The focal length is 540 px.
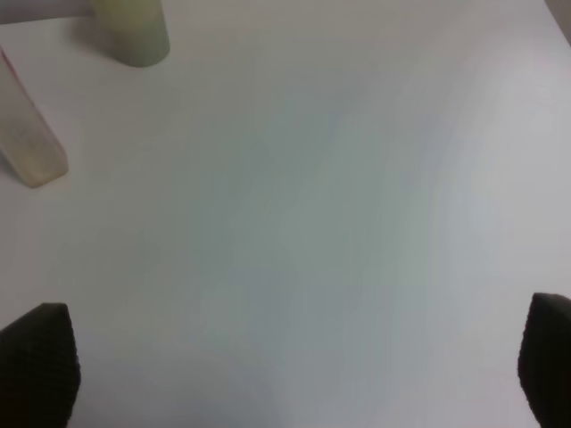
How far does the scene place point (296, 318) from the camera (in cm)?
35.5

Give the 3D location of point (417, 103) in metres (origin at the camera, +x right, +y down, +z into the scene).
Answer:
(0.117, -0.100, 0.474)

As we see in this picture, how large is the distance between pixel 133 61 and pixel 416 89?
10.73 inches

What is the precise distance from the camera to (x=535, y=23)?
20.86 inches

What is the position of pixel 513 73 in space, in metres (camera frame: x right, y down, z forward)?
(0.206, -0.129, 0.487)

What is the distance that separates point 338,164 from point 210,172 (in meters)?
0.106

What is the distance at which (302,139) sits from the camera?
459 mm

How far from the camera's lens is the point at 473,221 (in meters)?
0.392

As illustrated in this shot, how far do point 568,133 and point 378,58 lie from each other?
18.1 cm

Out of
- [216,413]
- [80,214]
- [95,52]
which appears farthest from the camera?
[95,52]

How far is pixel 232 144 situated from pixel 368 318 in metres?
0.197

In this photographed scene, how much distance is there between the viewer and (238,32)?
1.850 ft

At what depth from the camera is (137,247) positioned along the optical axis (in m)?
0.404

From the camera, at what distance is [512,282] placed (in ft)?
1.178

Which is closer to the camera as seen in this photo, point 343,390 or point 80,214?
point 343,390

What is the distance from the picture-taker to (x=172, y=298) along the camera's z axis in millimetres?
374

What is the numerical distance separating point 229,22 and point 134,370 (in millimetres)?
385

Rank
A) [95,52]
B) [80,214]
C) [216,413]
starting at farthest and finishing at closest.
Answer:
[95,52]
[80,214]
[216,413]

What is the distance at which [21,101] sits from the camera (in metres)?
0.398

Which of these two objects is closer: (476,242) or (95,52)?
(476,242)

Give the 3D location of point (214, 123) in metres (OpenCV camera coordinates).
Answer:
(-0.062, -0.084, 0.481)

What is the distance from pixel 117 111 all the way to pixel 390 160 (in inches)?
10.06
